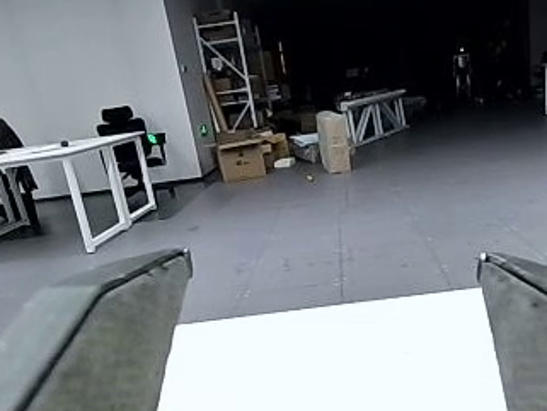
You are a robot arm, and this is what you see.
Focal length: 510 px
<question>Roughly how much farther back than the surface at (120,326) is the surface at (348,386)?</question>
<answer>I'd say 27.6cm.</answer>
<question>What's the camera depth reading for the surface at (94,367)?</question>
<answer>It's about 6.8cm away.</answer>
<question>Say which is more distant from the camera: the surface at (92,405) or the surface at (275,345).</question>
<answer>The surface at (275,345), by depth.</answer>
